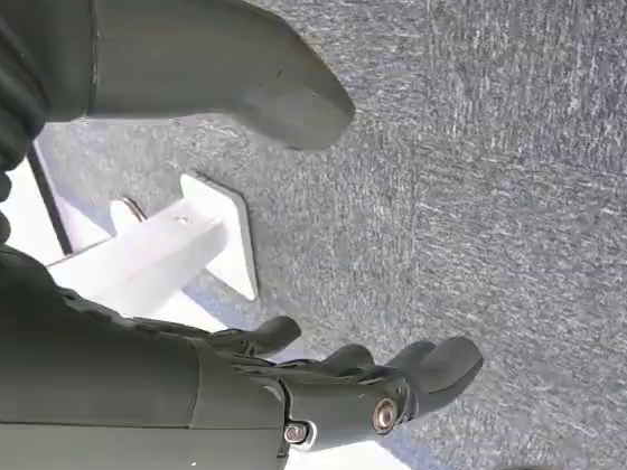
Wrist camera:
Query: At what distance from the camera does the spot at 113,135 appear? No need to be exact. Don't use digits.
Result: Two hundred two centimetres.
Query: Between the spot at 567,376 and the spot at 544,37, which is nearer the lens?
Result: The spot at 544,37.
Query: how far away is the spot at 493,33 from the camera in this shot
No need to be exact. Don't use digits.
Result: Sixty-eight centimetres.
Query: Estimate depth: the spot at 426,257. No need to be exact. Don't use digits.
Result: Ninety-five centimetres.
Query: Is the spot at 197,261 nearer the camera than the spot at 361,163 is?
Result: No.
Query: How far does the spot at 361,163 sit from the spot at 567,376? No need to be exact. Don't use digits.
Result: Fifty-five centimetres.
